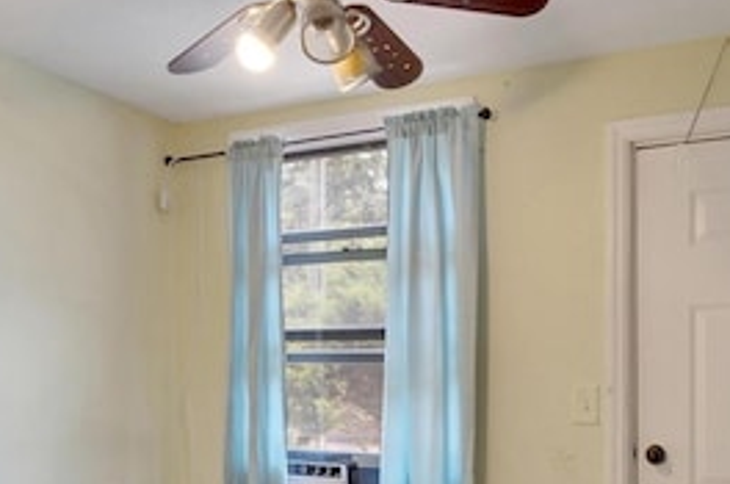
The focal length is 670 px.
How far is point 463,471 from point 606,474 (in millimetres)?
491

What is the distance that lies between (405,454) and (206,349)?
110 cm

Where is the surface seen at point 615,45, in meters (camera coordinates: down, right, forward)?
(-0.63, 0.84, 2.24)

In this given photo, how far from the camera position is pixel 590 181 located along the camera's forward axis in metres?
2.24

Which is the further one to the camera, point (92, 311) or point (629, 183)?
point (92, 311)

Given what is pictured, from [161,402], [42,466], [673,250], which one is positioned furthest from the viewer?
[161,402]

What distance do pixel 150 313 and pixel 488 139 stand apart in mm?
1604

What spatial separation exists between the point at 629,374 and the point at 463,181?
882 millimetres

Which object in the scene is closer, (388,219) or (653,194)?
(653,194)

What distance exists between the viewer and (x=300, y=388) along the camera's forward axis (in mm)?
2806

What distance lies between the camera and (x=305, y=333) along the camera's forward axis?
2.82 meters

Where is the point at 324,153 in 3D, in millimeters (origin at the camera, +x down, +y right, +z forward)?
(-327, -126, 2866)

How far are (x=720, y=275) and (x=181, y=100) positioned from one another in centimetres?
217

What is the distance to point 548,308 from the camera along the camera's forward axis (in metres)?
2.24

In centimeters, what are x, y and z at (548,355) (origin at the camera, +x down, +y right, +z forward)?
(39, 64, 221)

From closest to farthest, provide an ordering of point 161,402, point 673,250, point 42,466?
point 673,250, point 42,466, point 161,402

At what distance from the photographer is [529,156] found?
2.37 meters

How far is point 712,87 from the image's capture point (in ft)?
6.86

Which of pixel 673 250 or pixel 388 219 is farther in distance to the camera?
pixel 388 219

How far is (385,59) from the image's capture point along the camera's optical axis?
166 cm

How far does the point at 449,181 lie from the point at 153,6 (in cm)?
103

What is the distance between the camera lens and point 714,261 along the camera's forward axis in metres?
2.00

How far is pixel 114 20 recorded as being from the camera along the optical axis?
7.68 ft
